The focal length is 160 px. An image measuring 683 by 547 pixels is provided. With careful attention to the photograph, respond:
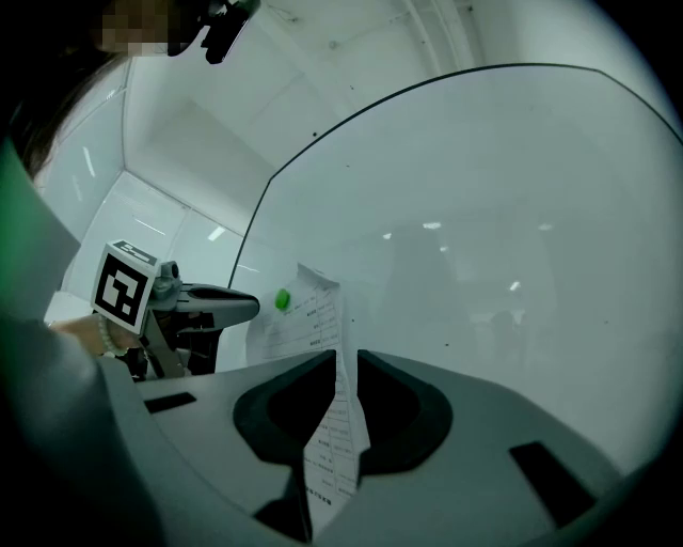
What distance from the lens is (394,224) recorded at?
0.157 m

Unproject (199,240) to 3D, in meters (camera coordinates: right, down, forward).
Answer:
(-1.925, -0.406, 1.719)

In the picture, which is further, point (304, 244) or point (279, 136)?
point (279, 136)

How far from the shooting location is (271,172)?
263.0 centimetres

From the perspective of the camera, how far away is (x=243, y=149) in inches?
84.23

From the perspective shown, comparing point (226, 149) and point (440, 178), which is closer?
point (440, 178)

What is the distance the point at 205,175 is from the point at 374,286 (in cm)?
294.3

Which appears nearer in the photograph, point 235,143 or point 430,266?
point 430,266

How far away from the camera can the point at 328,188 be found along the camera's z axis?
0.262 meters

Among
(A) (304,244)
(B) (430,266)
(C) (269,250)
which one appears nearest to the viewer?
(B) (430,266)

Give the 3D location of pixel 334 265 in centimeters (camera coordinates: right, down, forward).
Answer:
(-1.0, -0.7, 18.8)

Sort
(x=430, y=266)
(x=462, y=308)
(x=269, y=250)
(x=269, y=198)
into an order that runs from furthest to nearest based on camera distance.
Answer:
(x=269, y=198) > (x=269, y=250) > (x=430, y=266) > (x=462, y=308)

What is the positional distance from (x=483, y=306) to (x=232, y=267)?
263.6cm

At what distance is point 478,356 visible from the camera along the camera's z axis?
8.1cm

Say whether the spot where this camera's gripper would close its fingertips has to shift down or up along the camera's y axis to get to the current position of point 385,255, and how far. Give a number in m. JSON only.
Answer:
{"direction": "up", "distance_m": 0.068}

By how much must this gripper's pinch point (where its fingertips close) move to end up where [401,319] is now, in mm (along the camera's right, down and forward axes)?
(54, -14, 16)

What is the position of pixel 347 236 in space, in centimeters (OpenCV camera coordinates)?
(0.6, -4.2, 19.2)

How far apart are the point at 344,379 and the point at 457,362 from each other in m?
0.096

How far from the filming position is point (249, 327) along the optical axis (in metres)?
0.272

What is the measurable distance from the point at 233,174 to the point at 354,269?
3.036 metres

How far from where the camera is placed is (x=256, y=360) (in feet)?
0.737

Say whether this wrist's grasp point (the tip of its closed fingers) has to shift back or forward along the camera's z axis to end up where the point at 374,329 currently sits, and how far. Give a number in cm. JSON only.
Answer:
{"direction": "forward", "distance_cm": 2.7}

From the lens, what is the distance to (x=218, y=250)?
6.355ft

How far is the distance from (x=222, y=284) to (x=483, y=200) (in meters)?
2.584

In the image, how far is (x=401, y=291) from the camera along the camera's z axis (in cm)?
13.1

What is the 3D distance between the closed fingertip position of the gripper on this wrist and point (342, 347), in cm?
4.4
